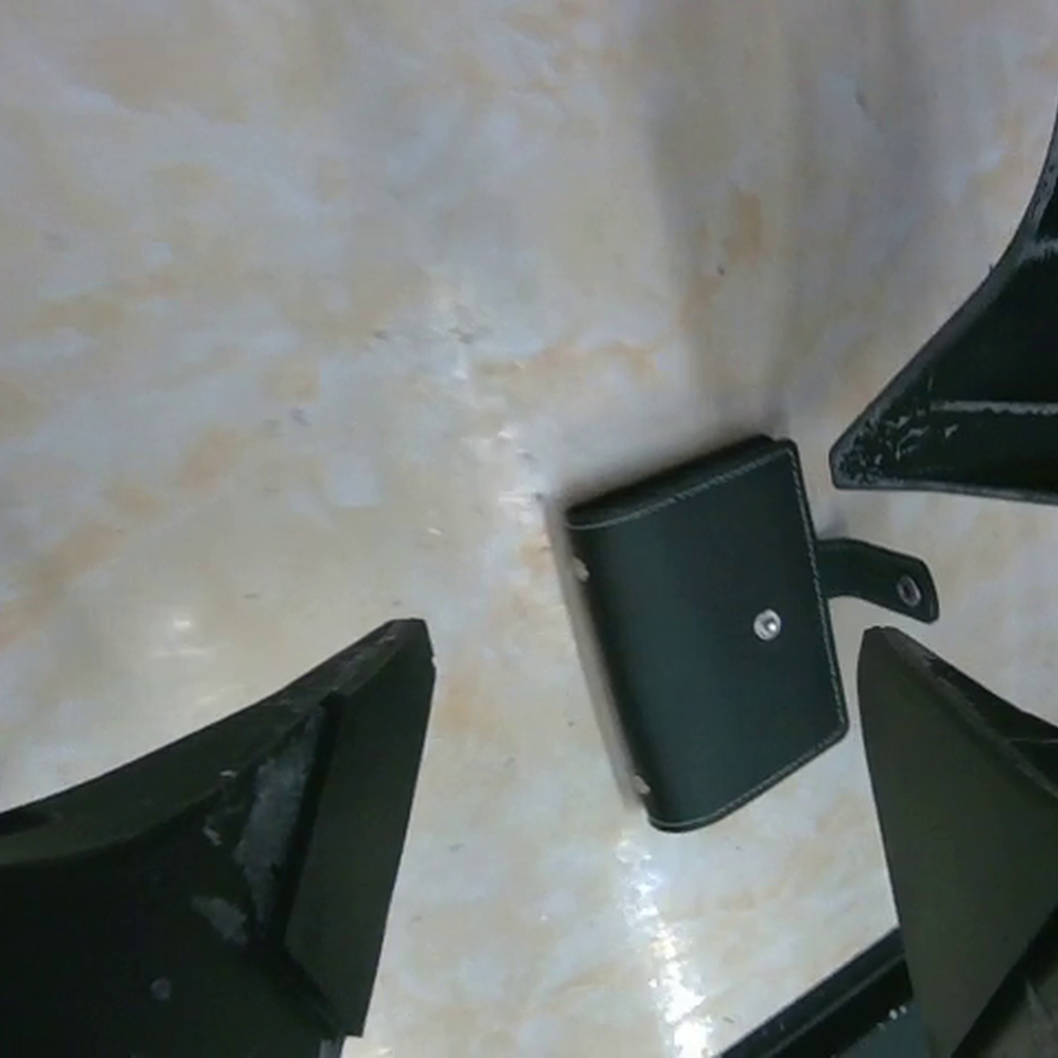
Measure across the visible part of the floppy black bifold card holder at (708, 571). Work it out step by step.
Actual span ≈ 10.1 cm
Edge pixels: (609, 676), (919, 560)
Span in pixels = √((919 − 609)² + (676 − 560)²) = 331 px
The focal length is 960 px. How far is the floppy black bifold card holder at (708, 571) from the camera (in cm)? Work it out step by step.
Distance from the camera = focal length × actual span / span in pixels = 960 × 10.1 / 331 = 29.3 cm
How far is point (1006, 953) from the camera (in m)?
0.089
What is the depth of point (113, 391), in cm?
20.7
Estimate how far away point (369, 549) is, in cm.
24.2
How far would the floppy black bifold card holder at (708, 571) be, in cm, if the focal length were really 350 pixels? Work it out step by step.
Distance from the camera = focal length × actual span / span in pixels = 350 × 10.1 / 331 = 10.7 cm
